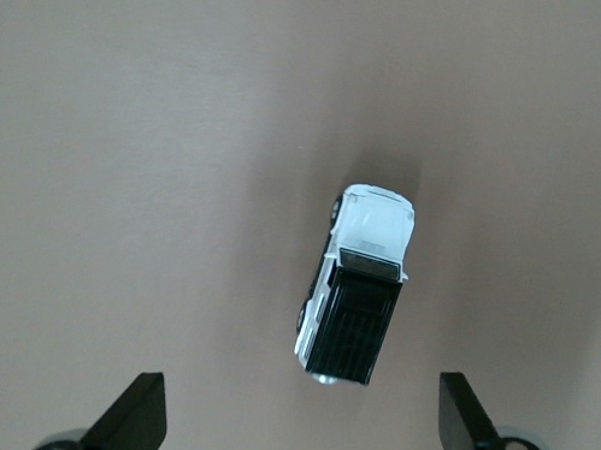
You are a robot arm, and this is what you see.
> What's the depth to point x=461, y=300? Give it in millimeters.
about 341 millimeters
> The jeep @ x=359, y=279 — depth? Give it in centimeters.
about 28.4 centimeters
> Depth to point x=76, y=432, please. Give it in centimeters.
about 33.5 centimeters
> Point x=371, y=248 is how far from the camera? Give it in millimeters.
about 299 millimeters
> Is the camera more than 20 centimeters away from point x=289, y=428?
yes
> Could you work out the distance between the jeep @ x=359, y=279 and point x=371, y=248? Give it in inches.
about 1.0 inches
